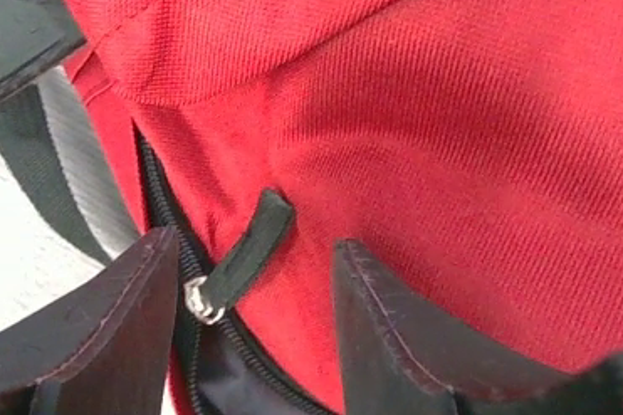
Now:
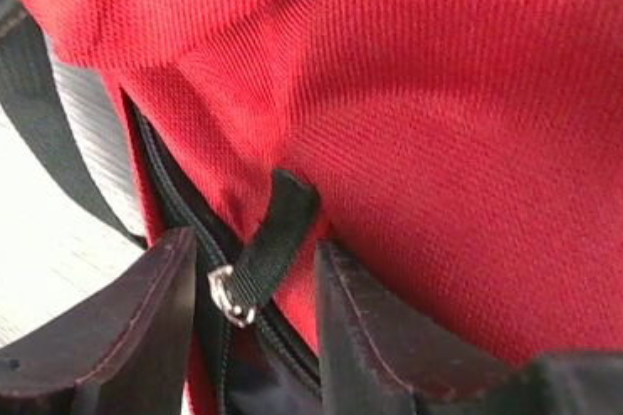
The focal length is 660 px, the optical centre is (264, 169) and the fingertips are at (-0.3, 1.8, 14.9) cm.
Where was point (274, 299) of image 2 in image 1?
[237, 304]
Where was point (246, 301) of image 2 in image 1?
[217, 303]
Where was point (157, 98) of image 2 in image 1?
[163, 134]
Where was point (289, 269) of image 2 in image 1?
[259, 275]
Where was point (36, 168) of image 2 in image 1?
[18, 200]
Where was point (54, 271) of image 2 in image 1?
[13, 299]
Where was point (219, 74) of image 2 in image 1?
[218, 120]
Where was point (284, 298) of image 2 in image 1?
[245, 302]
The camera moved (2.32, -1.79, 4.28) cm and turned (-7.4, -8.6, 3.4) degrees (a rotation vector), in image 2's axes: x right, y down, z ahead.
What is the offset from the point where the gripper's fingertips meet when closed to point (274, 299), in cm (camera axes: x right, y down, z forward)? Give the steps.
Same point in image 1: (237, 304)
Lens distortion: small
With the camera's turn undone = (237, 304) rotated by (7.4, 8.6, -3.4) degrees = (342, 216)
Shift in y = 216 − 299 = -83 px
Pixels from centre = 216 − 169 = 47 px
Depth = (focal length × move down − pixels from centre × move ahead) ÷ shift = (660 × (-1.79) − 47 × 4.28) ÷ (-83) = (-1181.4 − 201.16) ÷ (-83) = -1382.56 ÷ (-83) = 16.7 cm
Right of the camera = (x − centre x) × depth ÷ focal length = (274 − 264) × 16.7 ÷ 660 = 0.3 cm
Down from the camera = (y − centre y) × depth ÷ focal length = (299 − 169) × 16.7 ÷ 660 = 3.3 cm
Offset = (right, down, depth) − fingertips = (0.3, 3.3, 16.7) − (-0.3, 1.8, 14.9) = (0.6, 1.5, 1.8) cm
Between the fingers? no
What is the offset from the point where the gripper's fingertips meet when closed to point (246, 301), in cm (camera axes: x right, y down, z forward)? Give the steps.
Same point in image 1: (217, 303)
Lens distortion: small
With the camera's turn undone = (217, 303) rotated by (7.4, 8.6, -3.4) degrees = (322, 216)
Shift in y = 216 − 301 = -85 px
Pixels from centre = 216 − 169 = 47 px
Depth = (focal length × move down − pixels from centre × move ahead) ÷ shift = (660 × (-1.79) − 47 × 4.28) ÷ (-85) = (-1181.4 − 201.16) ÷ (-85) = -1382.56 ÷ (-85) = 16.3 cm
Right of the camera = (x − centre x) × depth ÷ focal length = (246 − 264) × 16.3 ÷ 660 = -0.4 cm
Down from the camera = (y − centre y) × depth ÷ focal length = (301 − 169) × 16.3 ÷ 660 = 3.3 cm
Offset = (right, down, depth) − fingertips = (-0.4, 3.3, 16.3) − (-0.3, 1.8, 14.9) = (-0.1, 1.5, 1.4) cm
Between the fingers? no
